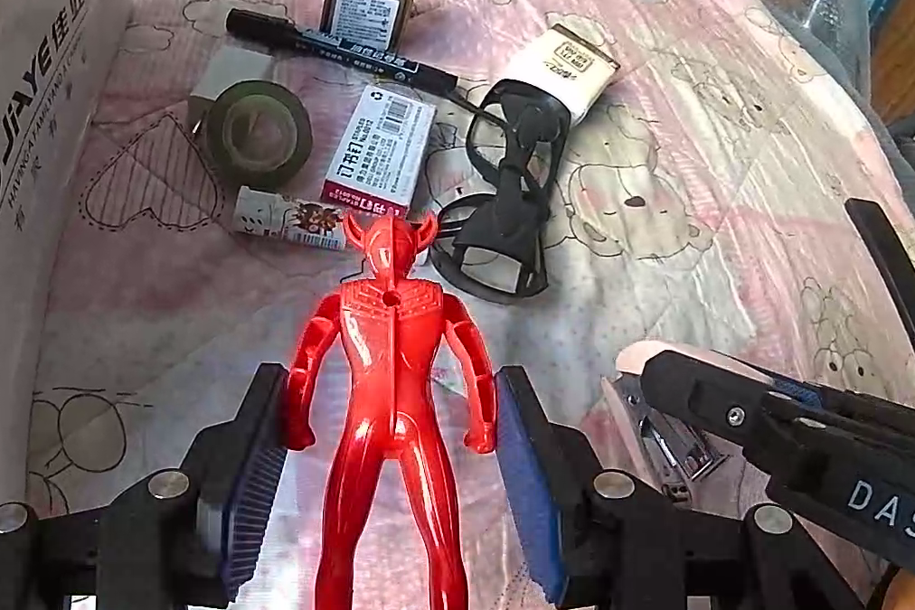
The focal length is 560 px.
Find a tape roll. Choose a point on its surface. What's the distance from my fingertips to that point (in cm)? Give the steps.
Where the fingertips would meet: pixel (389, 379), depth ≈ 13.1 cm
Tape roll: pixel (257, 138), depth ≈ 23.6 cm
Forward = object depth - fingertip depth = 23.6 - 13.1 = 10.5 cm
Right of the fingertips ≈ -5.8 cm
Down from the fingertips ≈ -7.7 cm
Distance = sqrt(forward^2 + right^2 + down^2) = sqrt(10.5^2 + (-5.8)^2 + (-7.7)^2) = 14.3 cm
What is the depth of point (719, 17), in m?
0.558
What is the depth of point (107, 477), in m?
0.152
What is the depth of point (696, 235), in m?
0.296
